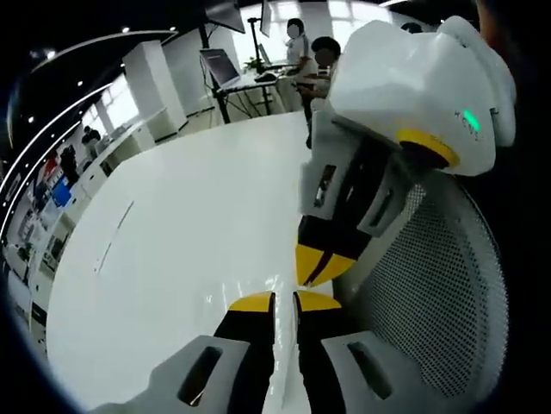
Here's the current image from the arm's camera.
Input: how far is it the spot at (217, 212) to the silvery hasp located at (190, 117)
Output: I can't see the silvery hasp here.
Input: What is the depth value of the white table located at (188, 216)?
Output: It's roughly 36.6 cm from the lens.
